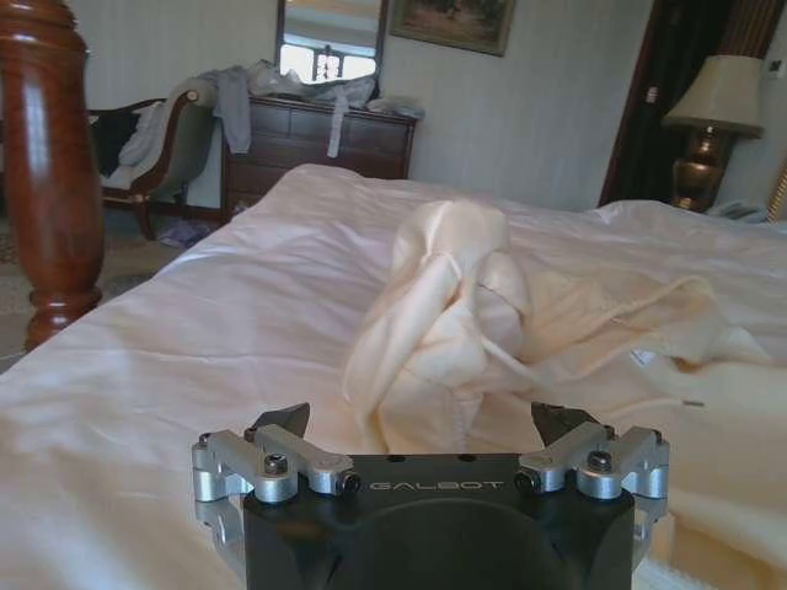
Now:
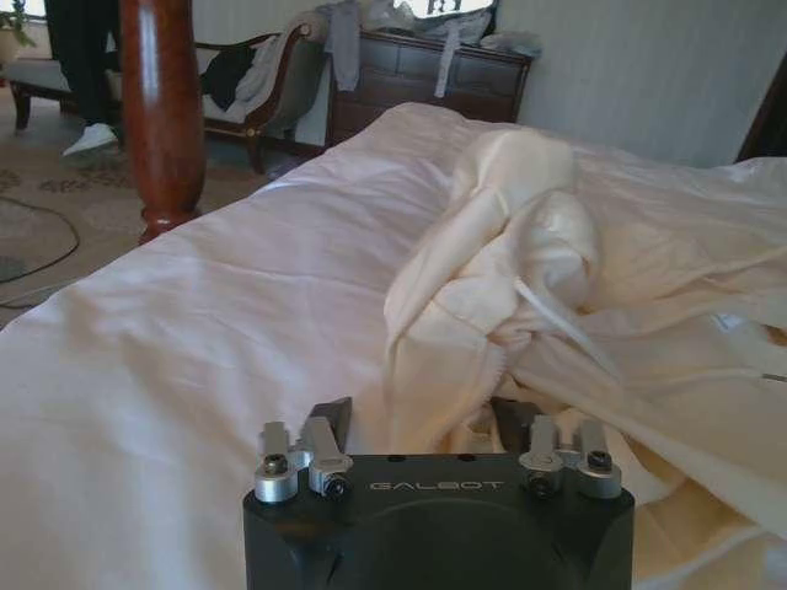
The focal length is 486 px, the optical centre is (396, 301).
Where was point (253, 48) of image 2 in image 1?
[136, 113]
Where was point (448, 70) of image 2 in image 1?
[339, 132]
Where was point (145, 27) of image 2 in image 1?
[31, 101]
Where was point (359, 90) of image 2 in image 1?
[252, 152]
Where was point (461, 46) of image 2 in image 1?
[350, 109]
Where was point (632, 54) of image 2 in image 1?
[502, 114]
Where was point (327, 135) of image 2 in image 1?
[222, 198]
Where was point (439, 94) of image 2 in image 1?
[332, 154]
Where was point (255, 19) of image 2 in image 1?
[136, 84]
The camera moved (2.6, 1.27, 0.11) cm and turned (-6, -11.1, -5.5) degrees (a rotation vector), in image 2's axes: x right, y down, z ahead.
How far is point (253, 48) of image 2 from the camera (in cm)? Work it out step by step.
Match in image 1: (136, 113)
Lens distortion: small
Corrected for the turn = (136, 113) rotated by (6, 11.1, 5.5) degrees = (258, 50)
Shift in x = 258 - 253 = 5 px, too small to triangulate
Depth ≈ 290.7 cm
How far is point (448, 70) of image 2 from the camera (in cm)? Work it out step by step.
Match in image 1: (339, 132)
Lens distortion: small
Corrected for the turn = (339, 132) rotated by (6, 11.1, 5.5) degrees = (453, 72)
Shift in x = 453 - 448 = 5 px, too small to triangulate
Depth ≈ 280.6 cm
